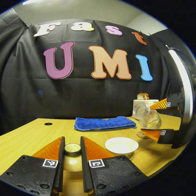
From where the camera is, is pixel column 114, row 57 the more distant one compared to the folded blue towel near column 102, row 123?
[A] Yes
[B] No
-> [A] Yes
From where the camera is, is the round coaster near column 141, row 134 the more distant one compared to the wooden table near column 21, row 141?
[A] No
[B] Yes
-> [B] Yes
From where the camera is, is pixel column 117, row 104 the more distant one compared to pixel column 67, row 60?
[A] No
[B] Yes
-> [B] Yes
